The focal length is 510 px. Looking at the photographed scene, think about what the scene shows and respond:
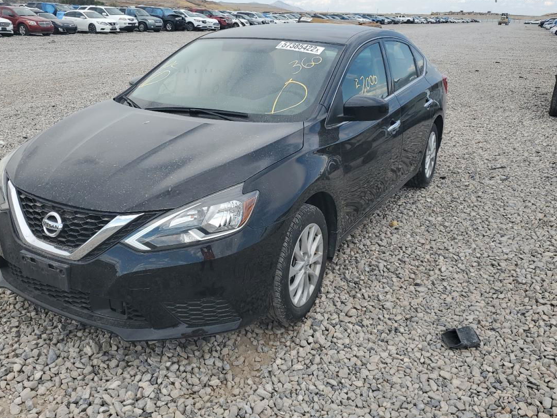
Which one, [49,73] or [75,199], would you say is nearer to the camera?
[75,199]

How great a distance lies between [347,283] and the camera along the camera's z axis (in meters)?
3.80

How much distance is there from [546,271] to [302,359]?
7.33 feet

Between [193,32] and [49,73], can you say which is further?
[193,32]

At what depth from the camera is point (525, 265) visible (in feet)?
13.5

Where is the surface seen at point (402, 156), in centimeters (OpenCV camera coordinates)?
(110, -47, 455)

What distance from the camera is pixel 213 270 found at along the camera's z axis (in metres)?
2.52

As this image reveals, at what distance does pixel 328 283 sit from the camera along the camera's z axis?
12.4 feet

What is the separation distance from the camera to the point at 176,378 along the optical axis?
2801mm

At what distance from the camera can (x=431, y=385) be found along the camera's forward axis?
2824 mm

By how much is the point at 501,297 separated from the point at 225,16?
130 ft

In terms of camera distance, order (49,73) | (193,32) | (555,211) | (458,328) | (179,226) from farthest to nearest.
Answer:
(193,32), (49,73), (555,211), (458,328), (179,226)

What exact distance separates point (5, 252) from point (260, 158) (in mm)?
1502

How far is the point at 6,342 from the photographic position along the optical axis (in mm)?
2995

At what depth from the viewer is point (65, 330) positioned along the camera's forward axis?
3100 millimetres

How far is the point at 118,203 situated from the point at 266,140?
3.06 feet

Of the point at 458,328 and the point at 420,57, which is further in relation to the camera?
the point at 420,57

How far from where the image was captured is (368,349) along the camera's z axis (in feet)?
10.2

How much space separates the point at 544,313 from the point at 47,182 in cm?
323

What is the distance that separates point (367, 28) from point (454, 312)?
8.41 ft

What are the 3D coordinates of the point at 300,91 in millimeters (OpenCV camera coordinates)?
(149, -801, 3491)

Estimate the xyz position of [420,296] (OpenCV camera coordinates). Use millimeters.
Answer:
(1014, 623, 3679)

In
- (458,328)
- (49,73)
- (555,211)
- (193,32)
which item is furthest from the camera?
(193,32)
